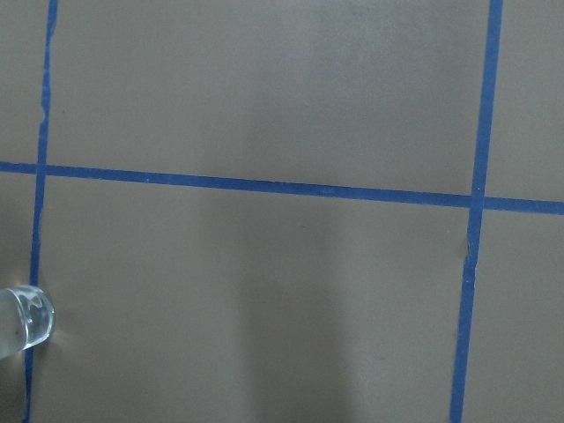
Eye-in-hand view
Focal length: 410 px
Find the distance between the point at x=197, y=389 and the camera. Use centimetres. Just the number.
37.4
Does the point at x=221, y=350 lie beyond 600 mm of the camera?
no
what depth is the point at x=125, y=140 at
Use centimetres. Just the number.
38.2
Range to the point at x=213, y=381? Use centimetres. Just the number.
37.1
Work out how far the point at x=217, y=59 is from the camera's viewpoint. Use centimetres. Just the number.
36.5
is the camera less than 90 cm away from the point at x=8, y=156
yes
